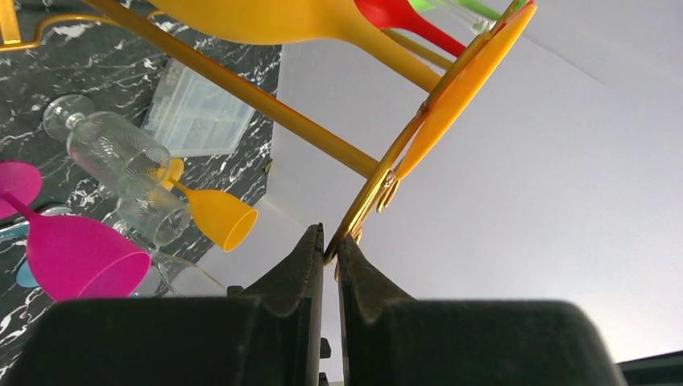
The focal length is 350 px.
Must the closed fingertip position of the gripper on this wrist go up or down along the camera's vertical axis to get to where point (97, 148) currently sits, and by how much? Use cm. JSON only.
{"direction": "up", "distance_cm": 6.4}

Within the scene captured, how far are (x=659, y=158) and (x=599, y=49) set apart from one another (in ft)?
0.602

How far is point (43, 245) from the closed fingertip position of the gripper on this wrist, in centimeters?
31.3

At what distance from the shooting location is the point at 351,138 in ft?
2.504

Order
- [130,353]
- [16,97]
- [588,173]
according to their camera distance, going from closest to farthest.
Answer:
[130,353]
[16,97]
[588,173]

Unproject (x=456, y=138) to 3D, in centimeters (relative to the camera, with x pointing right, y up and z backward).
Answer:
(21.6, 10.3, -62.2)

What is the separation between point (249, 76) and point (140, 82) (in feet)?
0.776

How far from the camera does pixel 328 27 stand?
0.133 metres

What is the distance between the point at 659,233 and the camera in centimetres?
54.9

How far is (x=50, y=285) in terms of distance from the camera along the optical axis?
30.6 cm

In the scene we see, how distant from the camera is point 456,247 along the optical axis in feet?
2.673

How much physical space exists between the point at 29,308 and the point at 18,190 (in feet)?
0.755

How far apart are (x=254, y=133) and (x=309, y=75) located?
196mm

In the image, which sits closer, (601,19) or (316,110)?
(601,19)

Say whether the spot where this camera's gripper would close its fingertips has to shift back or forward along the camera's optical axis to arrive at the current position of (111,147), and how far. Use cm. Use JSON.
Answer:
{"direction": "forward", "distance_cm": 18.2}

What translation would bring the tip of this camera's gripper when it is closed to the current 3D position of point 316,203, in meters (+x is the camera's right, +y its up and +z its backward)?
(-0.053, -0.004, -0.865)

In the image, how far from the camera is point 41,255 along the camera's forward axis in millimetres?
311

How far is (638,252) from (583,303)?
19.0 cm

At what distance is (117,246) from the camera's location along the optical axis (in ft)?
1.072

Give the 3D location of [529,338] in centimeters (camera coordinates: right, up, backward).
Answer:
(1.8, -1.3, -3.2)

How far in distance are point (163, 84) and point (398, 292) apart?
1.550 feet

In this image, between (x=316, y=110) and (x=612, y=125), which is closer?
(x=612, y=125)

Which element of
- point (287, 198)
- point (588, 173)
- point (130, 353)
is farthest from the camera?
point (287, 198)

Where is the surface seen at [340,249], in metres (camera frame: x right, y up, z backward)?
(0.002, -0.018, -0.119)

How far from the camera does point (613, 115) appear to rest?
0.471 metres

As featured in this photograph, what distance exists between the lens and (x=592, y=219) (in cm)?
59.0
